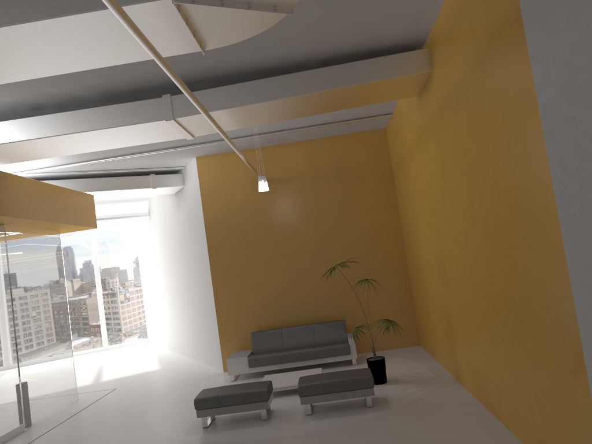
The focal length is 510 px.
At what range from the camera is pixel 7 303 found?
8.13 metres

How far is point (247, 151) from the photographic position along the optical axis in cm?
1079

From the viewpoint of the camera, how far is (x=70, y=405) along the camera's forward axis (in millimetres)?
9428

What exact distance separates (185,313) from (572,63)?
1110cm

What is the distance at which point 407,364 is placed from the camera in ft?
29.0

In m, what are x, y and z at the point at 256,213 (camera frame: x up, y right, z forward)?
(0.17, -0.81, 10.69)

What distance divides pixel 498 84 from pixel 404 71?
7.18 ft

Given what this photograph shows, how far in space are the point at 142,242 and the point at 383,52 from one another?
1259cm

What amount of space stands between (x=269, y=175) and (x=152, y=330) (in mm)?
8758

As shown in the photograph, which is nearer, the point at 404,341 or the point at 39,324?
the point at 39,324

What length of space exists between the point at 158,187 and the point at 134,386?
4.29 metres

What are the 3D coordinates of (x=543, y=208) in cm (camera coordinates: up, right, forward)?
(10, 179, 372)

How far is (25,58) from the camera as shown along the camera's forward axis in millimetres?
4449

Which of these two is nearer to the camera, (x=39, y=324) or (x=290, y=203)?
(x=39, y=324)

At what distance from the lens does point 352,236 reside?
10.5 m

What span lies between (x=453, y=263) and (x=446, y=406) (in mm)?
1776

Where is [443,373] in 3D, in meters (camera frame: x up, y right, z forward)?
(-2.34, 2.28, 7.94)

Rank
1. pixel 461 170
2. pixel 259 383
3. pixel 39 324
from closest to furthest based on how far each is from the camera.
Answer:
1. pixel 461 170
2. pixel 259 383
3. pixel 39 324

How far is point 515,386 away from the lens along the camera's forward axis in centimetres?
489

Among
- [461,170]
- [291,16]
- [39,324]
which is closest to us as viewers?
[291,16]

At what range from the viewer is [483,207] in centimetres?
509

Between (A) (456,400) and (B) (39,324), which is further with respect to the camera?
(B) (39,324)

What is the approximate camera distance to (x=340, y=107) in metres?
7.17
